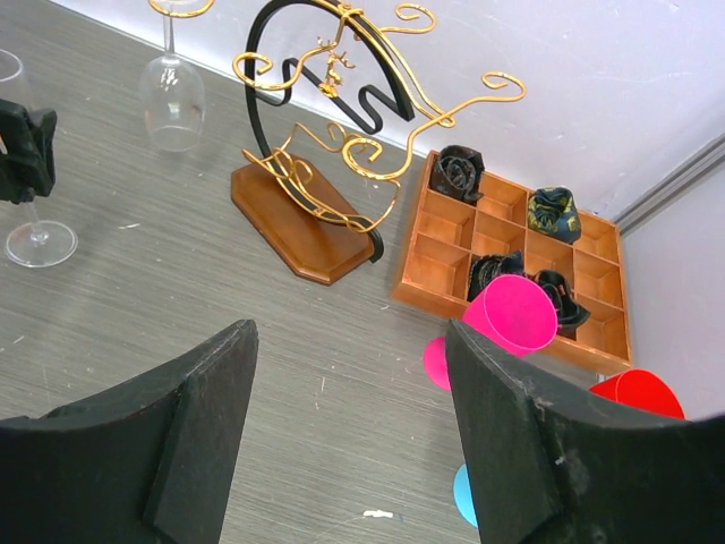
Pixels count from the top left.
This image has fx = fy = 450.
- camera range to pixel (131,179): 58.9 cm
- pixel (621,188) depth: 74.6 cm
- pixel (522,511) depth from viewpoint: 8.3 cm
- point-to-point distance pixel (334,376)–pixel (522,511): 46.0 cm
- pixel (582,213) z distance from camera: 74.3 cm
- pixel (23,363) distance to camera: 45.0 cm
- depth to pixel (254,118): 58.7 cm
